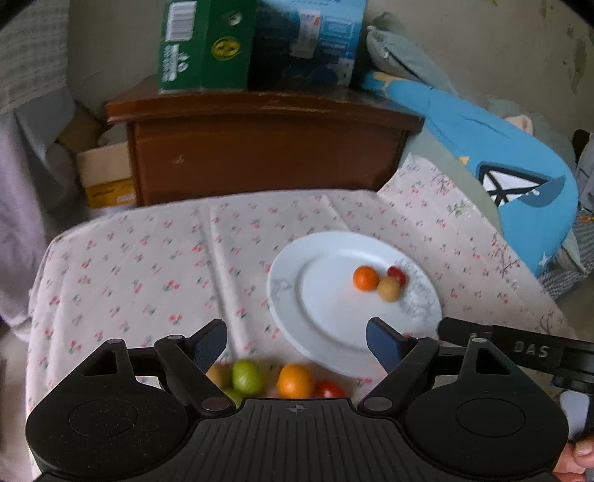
<question>How far apart are the green fruit located at (246,376) and the cherry-print tablecloth located at (148,259) in real space, point to point, in inches? Digits only.</question>
<answer>7.6</answer>
<question>Is the width of the orange mandarin located at (366,278) above 0.5 inches? Write 1 for yes and 0 for no.</question>
<answer>1</answer>
<question>From the orange mandarin located at (366,278), how far is the round white plate located at (307,322), in inches? Digits only.</question>
<answer>3.3</answer>
<question>The orange mandarin located at (366,278) and the green fruit located at (246,376): which one is nearer to the camera?</question>
<answer>green fruit</answer>
